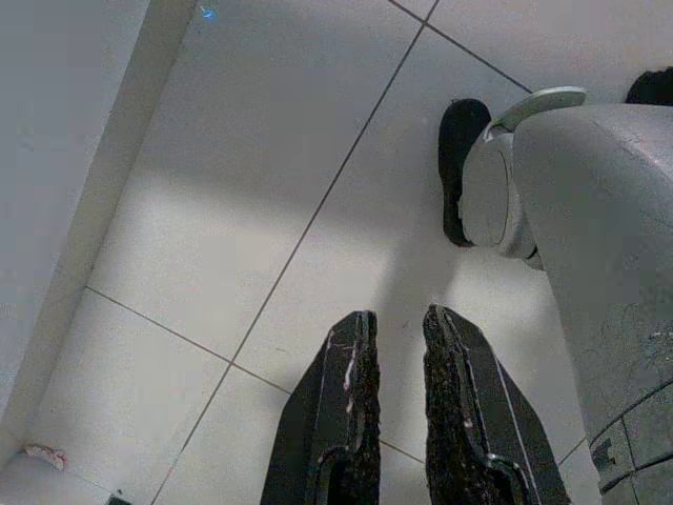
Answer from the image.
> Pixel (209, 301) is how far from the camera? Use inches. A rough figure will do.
27 inches
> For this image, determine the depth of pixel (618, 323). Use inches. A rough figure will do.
5 inches
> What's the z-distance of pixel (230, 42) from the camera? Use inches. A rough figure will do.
23 inches
